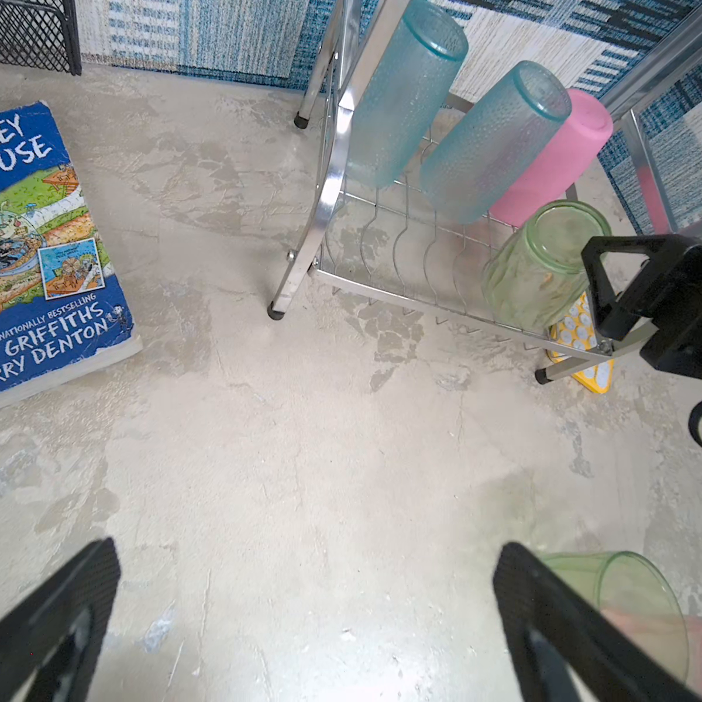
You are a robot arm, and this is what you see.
If the gripper's lateral error is its position minus the opaque pink tumbler's, with rightward positive in the camera view, is that error positive or negative? -> negative
Reading the photo right to left like a line of Arabic text, do you come to the opaque pink tumbler after or before the photo's centre? -> before
